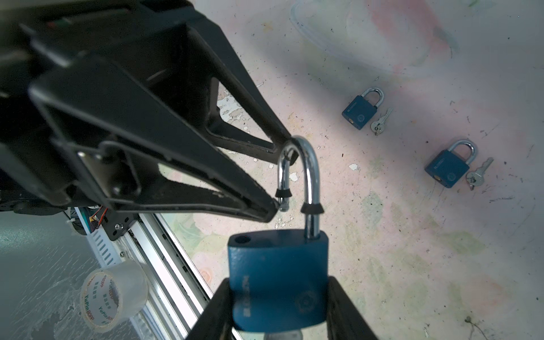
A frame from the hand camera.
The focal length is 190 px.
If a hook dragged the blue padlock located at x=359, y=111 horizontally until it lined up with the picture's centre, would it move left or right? Left.
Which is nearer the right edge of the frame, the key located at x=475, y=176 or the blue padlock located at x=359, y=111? The key.
